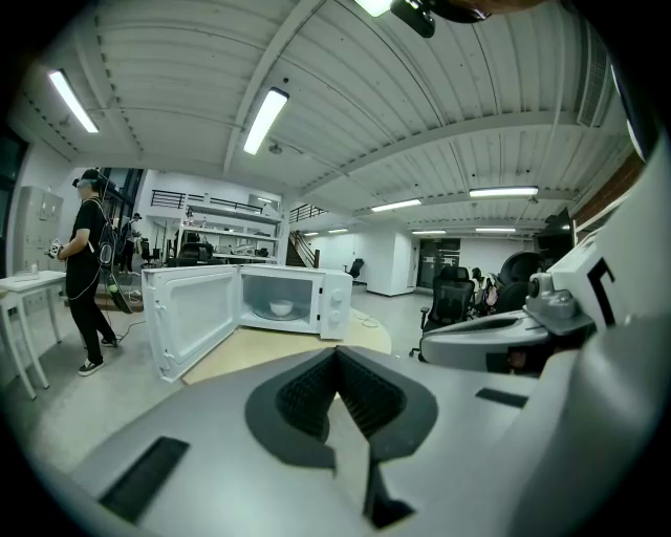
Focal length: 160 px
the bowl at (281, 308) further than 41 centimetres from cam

yes

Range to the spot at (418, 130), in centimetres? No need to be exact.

158 centimetres

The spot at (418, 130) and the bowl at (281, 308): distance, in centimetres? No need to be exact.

263 centimetres

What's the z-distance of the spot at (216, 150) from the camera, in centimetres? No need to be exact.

208 centimetres

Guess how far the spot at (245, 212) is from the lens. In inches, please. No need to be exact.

107 inches

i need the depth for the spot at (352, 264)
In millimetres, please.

5733 millimetres

